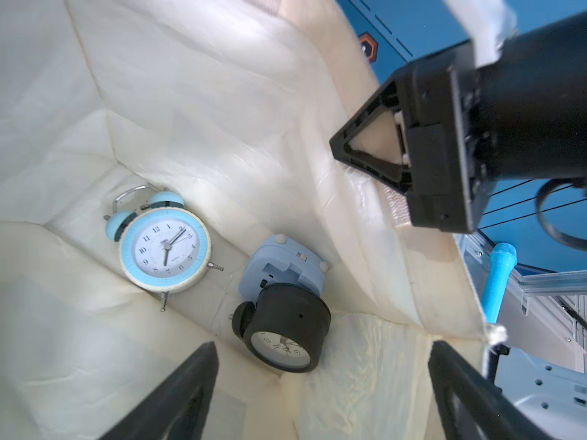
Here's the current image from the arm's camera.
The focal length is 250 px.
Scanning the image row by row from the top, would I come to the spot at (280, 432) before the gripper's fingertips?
No.

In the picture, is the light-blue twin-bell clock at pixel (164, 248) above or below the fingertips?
Above.

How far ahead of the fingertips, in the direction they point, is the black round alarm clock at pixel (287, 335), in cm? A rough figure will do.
10 centimeters.

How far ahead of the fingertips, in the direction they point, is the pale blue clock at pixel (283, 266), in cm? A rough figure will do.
15 centimeters.

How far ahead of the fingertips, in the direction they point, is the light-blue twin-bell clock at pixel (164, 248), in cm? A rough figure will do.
16 centimeters.

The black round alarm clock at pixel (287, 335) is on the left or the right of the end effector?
Left.

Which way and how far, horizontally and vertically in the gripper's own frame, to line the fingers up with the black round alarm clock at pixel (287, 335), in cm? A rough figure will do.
Left: 4 centimeters / down: 11 centimeters.

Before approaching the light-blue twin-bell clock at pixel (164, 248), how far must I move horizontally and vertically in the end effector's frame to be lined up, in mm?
Left: 172 millimeters / down: 58 millimeters.

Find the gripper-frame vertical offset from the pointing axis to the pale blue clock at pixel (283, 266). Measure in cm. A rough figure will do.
Down: 8 centimeters.

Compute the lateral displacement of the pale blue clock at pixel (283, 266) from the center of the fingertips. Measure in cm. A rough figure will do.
Left: 5 centimeters.

